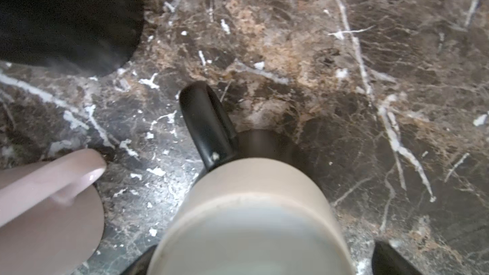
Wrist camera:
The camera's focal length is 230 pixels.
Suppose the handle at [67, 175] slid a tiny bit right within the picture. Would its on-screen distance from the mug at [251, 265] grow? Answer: No.
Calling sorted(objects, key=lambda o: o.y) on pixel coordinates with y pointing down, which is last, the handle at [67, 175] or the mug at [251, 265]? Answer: The mug.
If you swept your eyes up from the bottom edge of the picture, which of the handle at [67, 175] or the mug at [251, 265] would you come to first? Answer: The mug.
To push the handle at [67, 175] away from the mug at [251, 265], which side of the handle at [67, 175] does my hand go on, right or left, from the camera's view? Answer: Right.
